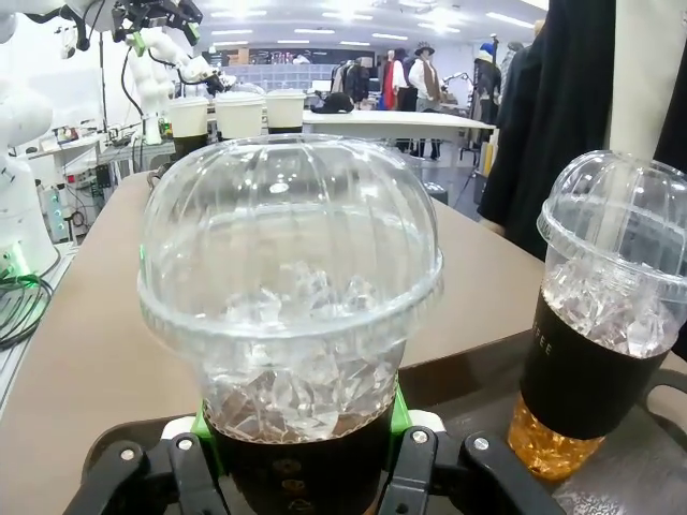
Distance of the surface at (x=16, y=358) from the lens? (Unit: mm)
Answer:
448
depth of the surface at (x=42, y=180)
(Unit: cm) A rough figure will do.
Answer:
291
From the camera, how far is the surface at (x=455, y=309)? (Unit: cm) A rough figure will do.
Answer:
36
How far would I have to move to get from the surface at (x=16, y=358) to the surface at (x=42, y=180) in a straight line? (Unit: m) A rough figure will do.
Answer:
3.59
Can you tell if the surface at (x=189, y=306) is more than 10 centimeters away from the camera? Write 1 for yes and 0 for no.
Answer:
0
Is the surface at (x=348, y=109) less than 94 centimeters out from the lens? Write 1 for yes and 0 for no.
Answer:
0
